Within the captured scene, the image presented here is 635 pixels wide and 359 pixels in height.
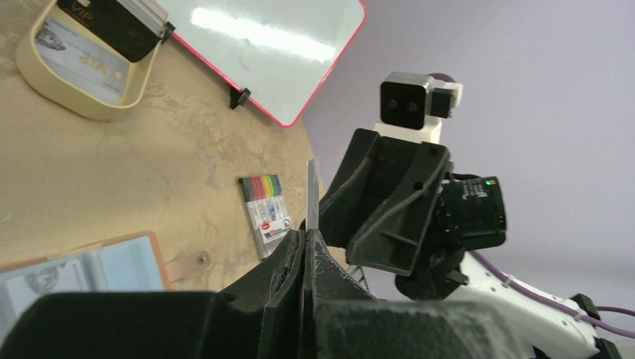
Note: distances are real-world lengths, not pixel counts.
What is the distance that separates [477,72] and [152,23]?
571 mm

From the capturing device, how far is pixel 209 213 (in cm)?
44.9

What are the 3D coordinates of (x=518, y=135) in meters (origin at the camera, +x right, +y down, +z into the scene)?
(0.377, -0.090, 0.613)

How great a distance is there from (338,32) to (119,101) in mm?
429

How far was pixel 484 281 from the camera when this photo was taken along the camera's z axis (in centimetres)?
36.2

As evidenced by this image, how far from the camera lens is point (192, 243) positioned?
1.344 feet

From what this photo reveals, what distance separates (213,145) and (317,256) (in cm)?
43.4

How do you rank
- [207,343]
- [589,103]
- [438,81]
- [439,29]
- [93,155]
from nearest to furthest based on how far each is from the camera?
[207,343] < [438,81] < [93,155] < [589,103] < [439,29]

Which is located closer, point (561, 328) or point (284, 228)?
point (561, 328)

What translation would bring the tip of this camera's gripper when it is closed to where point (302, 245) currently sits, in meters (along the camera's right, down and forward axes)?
(0.001, -0.002, -0.031)

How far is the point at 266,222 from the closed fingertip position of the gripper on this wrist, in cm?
39.6

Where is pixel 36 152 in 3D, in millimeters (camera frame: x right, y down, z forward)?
(-262, -27, 292)

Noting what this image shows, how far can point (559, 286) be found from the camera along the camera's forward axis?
1.993ft

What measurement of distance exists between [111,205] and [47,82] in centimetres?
12.8

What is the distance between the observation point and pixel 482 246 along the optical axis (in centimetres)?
31.7

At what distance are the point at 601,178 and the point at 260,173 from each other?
0.61 metres

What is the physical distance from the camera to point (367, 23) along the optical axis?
726 mm

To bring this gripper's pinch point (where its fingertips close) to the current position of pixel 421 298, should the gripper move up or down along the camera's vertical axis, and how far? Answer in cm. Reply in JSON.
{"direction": "down", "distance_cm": 9.7}

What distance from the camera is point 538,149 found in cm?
60.1

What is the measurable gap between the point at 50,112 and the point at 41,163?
5.5 cm

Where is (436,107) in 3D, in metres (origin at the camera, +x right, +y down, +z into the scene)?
(0.095, -0.063, 0.267)

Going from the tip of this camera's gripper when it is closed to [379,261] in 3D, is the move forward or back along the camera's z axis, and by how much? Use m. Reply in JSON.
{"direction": "forward", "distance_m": 0.063}

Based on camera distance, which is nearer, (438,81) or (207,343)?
(207,343)

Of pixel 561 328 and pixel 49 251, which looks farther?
pixel 561 328

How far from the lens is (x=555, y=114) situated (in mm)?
584

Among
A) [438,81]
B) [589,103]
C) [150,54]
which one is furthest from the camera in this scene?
[589,103]

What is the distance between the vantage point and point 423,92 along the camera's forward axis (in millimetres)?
257
